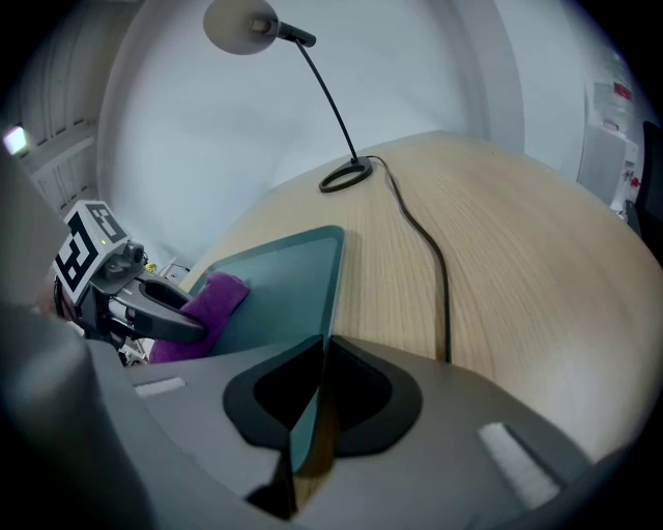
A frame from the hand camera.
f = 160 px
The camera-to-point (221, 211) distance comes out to 103.9 centimetres.
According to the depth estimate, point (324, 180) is 39.8 centimetres from the camera.
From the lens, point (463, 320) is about 7.8 centimetres away.
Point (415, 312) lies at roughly 9.7 centimetres from the camera.
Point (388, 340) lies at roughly 9.2 centimetres from the camera.
